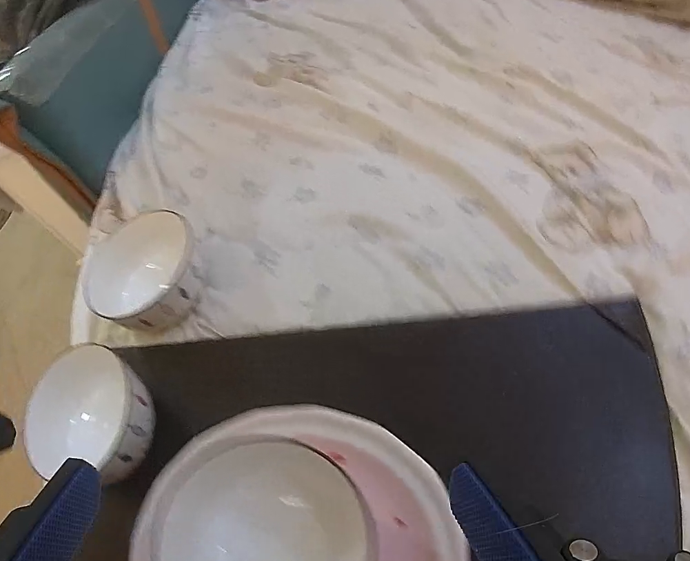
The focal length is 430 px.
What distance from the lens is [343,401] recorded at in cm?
28.9

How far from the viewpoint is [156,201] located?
0.45m

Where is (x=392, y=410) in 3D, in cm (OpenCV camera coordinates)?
(3.4, 8.7, 27.9)

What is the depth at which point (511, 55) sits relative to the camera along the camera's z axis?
46.5cm

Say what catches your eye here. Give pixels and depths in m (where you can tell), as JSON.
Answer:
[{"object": "black table", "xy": [500, 377], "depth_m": 0.276}, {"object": "white bowl", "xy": [263, 542]}]

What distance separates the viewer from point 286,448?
197 millimetres

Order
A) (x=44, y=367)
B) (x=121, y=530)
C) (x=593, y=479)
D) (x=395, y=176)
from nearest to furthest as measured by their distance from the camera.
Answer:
(x=593, y=479) < (x=121, y=530) < (x=395, y=176) < (x=44, y=367)

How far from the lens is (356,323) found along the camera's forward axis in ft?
1.06

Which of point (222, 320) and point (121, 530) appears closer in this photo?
point (121, 530)

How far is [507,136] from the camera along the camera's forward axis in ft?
1.30

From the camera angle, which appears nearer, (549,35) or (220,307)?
(220,307)

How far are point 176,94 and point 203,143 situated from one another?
166mm

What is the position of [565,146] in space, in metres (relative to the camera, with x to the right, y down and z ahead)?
(0.225, -0.139, 0.373)

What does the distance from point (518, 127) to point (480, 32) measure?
9.23 inches

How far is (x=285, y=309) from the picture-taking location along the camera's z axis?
0.34 meters

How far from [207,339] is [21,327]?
3.989 feet

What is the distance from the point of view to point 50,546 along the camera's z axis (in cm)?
6.1
